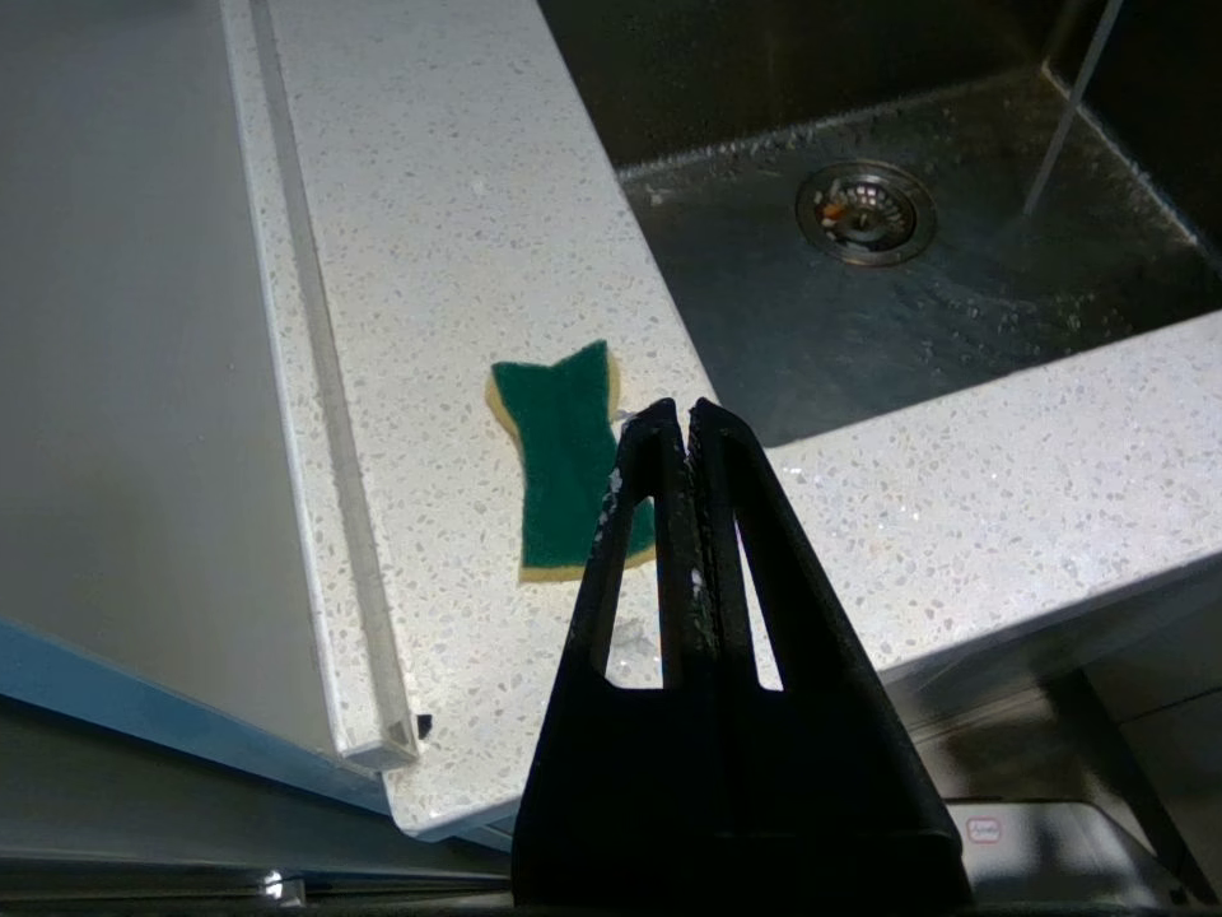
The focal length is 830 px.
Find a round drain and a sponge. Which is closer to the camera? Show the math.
Round drain: pixel (863, 205), depth ≈ 71.2 cm
Sponge: pixel (553, 403), depth ≈ 35.0 cm
Compare the depths: 35.0 < 71.2
Answer: sponge
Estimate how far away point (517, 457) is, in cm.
34.4
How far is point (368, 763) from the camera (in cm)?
28.0
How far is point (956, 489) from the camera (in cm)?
33.3
